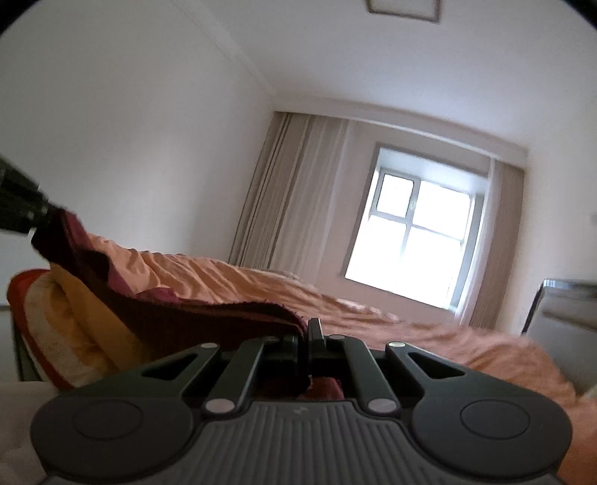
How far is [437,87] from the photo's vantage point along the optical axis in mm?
2069

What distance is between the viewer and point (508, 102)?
1.743 metres

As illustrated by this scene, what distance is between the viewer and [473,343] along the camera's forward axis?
834 millimetres

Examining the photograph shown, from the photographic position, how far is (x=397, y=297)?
297.0cm

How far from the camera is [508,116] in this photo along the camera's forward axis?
6.289 ft

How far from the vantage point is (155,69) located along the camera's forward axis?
1.548m

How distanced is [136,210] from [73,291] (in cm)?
176.1

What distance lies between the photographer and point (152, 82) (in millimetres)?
1586

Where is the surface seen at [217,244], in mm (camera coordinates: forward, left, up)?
(3135, 990, 141)

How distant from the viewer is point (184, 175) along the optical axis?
233.1 cm

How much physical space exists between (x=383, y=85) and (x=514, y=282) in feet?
8.104

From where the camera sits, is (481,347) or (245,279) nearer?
(481,347)

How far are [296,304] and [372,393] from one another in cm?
90.4

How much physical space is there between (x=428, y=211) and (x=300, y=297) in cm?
297.6

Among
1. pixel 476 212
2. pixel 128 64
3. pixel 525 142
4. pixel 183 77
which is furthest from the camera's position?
pixel 476 212

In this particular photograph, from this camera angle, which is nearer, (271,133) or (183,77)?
(183,77)

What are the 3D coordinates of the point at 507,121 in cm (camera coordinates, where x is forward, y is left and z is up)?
(200.3, -210.1, 138.7)

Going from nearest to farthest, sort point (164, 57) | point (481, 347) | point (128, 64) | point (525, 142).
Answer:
point (481, 347), point (128, 64), point (164, 57), point (525, 142)

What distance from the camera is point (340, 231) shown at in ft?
10.529

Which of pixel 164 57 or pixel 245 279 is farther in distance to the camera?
pixel 164 57

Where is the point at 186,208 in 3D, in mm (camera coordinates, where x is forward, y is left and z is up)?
(2503, 1124, 465)

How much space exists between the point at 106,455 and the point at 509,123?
10.696 ft

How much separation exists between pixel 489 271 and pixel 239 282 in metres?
2.713
